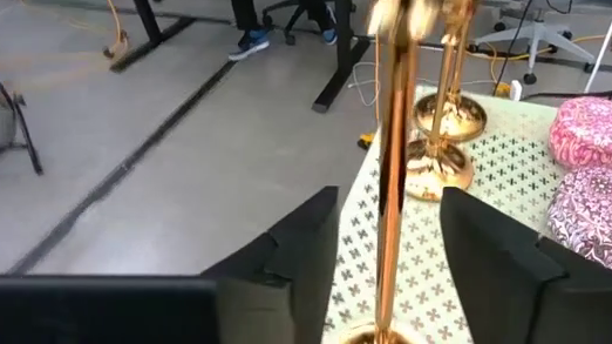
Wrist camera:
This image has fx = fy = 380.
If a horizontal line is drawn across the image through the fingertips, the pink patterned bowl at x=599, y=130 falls above it.
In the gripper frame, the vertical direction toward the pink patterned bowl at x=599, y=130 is down.
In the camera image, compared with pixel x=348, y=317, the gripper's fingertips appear higher.
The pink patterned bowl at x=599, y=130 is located 9.3in from the end effector's fingertips.
